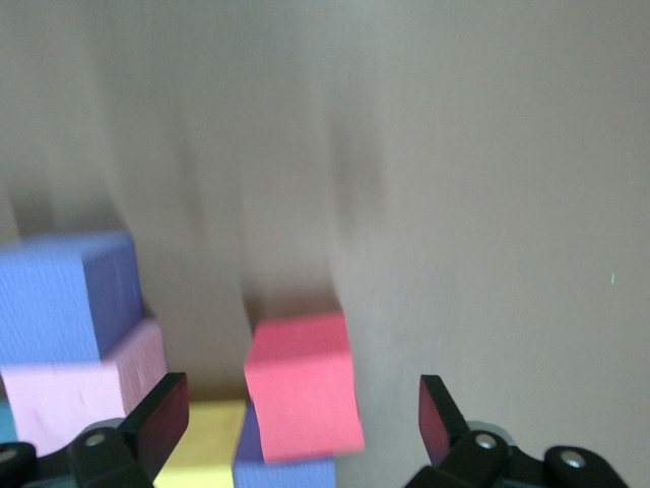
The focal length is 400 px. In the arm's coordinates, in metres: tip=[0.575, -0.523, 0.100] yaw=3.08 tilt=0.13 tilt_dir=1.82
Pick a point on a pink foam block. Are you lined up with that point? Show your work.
Pink foam block: at (299, 371)
Spot straight below the gripper: (306, 307)
Error right in the picture ≈ -0.004 m
Error up in the picture ≈ -0.011 m
Picture right, in the arm's axes = (cos(yaw), sin(yaw)) = (cos(3.08), sin(3.08)) = (-0.998, 0.062)
Picture up, in the arm's axes = (-sin(yaw), cos(yaw)) = (-0.062, -0.998)
Move = error right · picture right + error up · picture up = -0.004 · (-0.998, 0.062) + (-0.011) · (-0.062, -0.998) = (0.005, 0.011) m
New position = tip + move = (0.575, -0.523) + (0.005, 0.011) = (0.580, -0.512) m
Length of the move = √(0.005² + 0.011²) = 0.012 m
Lined up (within 0.02 m)? 0.012 < 0.02, so yes
